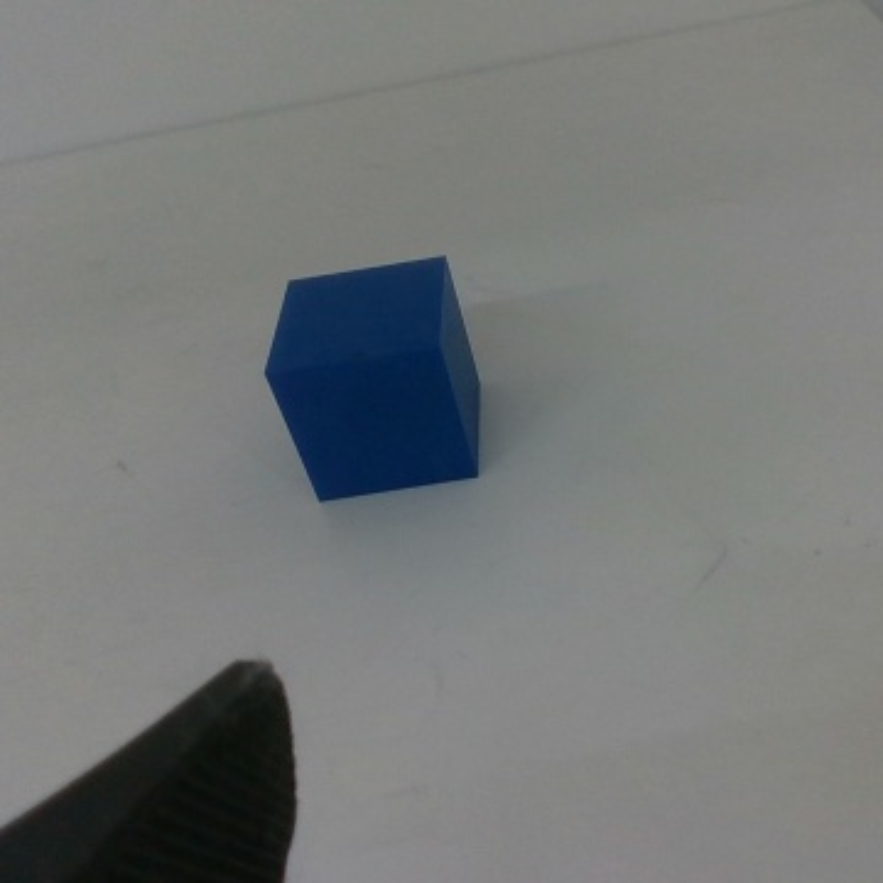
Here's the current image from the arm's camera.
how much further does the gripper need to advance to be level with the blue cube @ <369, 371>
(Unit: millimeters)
198 mm
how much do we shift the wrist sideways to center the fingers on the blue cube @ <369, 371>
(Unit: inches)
left 2.5 in
